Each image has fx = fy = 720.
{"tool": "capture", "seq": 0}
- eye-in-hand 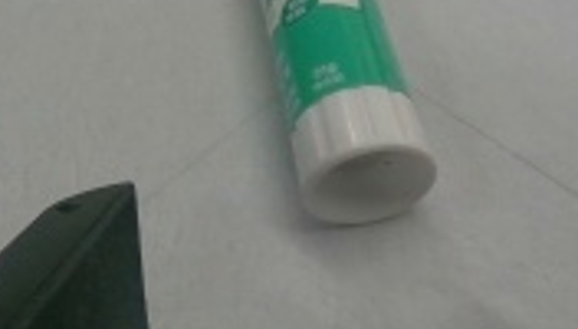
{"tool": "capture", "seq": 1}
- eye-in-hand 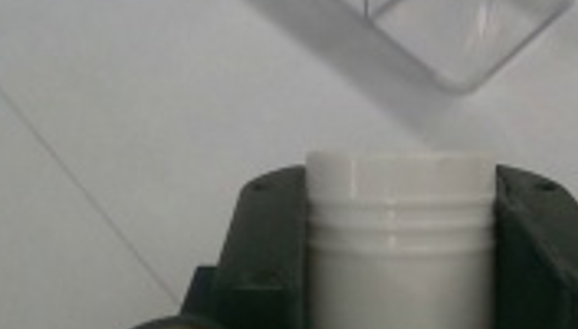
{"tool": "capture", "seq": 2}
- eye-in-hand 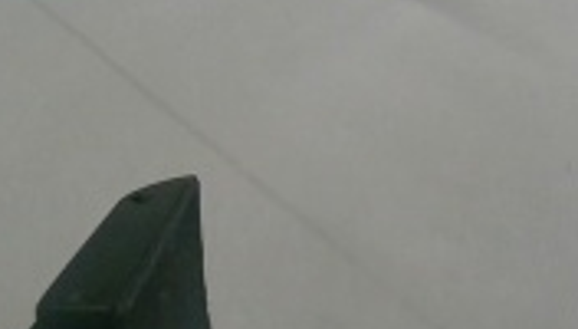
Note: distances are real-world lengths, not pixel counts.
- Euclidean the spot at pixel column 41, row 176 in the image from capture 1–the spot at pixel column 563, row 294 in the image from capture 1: 19 cm
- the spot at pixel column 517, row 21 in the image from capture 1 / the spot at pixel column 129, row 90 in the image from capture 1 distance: 13 cm
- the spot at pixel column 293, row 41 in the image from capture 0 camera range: 15 cm
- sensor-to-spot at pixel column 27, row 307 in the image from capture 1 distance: 21 cm
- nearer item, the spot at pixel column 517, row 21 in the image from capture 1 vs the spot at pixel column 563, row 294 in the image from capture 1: the spot at pixel column 563, row 294 in the image from capture 1
